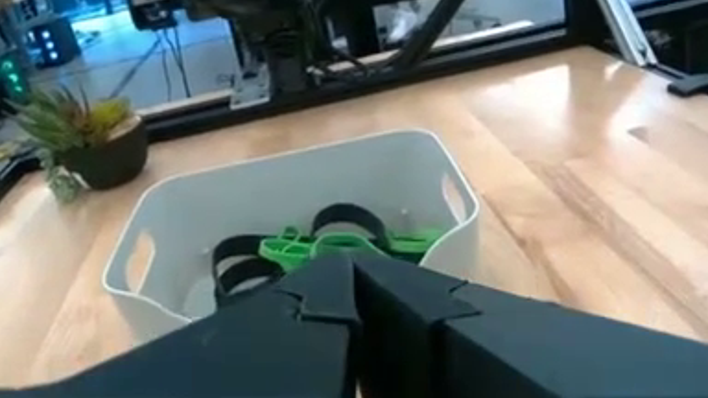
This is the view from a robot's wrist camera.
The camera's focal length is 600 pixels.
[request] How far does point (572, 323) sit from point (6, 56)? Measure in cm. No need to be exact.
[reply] 504cm
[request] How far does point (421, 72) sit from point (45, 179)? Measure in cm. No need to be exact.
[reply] 48cm
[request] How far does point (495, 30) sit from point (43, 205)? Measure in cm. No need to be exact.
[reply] 62cm
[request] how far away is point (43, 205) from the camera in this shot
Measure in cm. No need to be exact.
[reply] 62cm
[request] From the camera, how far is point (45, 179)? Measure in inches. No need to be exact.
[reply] 27in
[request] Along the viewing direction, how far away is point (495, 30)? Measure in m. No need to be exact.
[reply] 0.83m
